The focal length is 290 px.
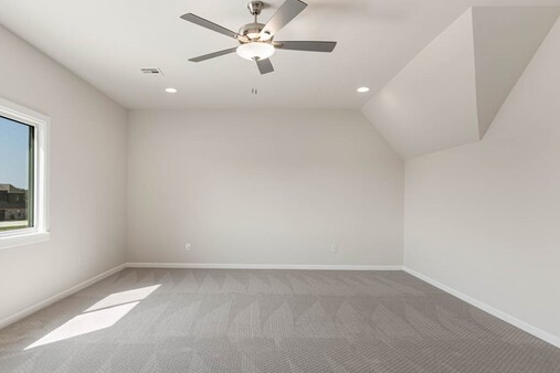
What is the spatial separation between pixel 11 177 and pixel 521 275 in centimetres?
544

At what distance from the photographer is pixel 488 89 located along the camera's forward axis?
329 centimetres

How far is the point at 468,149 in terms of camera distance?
4.00m

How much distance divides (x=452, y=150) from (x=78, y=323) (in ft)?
16.6

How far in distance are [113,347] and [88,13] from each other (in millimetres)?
2902

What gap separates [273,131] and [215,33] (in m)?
2.66

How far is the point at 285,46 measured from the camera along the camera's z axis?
8.35ft

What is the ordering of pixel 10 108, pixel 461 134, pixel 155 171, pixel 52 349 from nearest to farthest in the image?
pixel 52 349 < pixel 10 108 < pixel 461 134 < pixel 155 171

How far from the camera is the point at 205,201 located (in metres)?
5.24

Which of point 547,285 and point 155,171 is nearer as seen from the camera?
point 547,285

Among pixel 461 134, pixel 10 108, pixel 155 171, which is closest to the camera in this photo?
pixel 10 108

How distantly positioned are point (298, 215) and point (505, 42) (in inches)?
138

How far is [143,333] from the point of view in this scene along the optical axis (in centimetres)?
257

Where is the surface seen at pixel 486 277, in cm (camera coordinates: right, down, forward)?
(242, 109, 361)

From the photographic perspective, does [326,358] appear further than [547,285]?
No

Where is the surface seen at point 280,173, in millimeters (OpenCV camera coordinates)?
(-27, -216, 5393)

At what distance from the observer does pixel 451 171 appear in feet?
14.2

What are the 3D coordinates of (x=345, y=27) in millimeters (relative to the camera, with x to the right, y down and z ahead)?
(592, -1486, 2905)

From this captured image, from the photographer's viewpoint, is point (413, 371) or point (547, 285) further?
point (547, 285)

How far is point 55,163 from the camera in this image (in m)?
3.34

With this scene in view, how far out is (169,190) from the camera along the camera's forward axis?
5195 mm

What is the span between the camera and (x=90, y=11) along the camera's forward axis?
2.48m

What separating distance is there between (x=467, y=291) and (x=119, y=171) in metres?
5.54
